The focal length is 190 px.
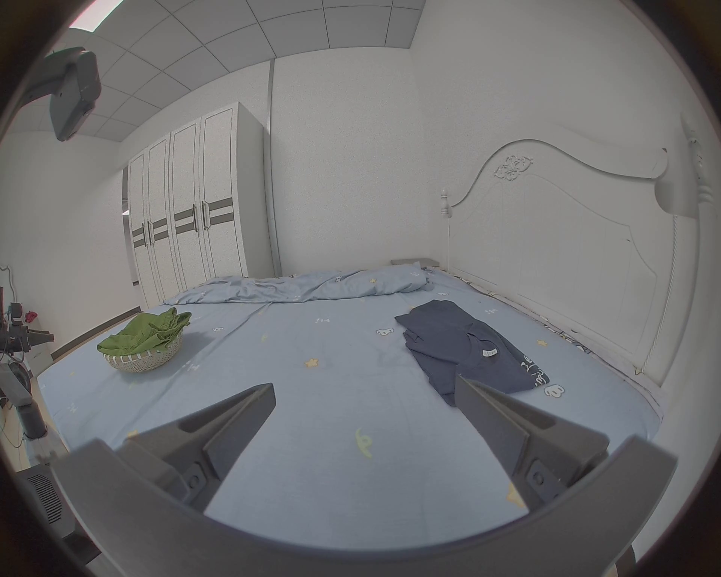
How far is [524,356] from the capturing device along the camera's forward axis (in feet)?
1.136

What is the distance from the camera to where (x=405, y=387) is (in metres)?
0.346

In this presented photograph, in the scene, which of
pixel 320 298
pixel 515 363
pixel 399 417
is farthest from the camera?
pixel 320 298

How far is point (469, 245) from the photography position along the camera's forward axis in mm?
1001

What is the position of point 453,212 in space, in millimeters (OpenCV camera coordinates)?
(616, -504, 1152)

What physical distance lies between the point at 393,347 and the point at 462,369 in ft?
0.599

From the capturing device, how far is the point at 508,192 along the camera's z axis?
2.050 ft

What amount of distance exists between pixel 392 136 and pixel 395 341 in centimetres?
195.5

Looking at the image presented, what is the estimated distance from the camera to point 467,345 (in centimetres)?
42.8

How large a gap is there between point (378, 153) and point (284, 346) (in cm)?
187.8

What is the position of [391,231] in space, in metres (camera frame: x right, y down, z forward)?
(0.307, -0.564, 1.837)

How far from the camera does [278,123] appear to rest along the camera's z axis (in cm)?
151.1

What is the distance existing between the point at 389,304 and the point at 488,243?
575mm

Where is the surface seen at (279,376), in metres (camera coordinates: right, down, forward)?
(-0.177, 0.192, 0.391)

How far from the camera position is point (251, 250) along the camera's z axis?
1.497 meters

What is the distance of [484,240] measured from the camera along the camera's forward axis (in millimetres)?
846

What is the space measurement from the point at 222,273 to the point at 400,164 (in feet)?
6.208

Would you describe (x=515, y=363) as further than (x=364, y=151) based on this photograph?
No

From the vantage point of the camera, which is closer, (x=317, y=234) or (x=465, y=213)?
(x=465, y=213)

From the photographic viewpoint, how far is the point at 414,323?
58.4 centimetres

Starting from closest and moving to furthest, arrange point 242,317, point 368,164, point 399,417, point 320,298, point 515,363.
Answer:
point 399,417
point 515,363
point 242,317
point 320,298
point 368,164

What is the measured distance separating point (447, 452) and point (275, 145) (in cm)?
236.3
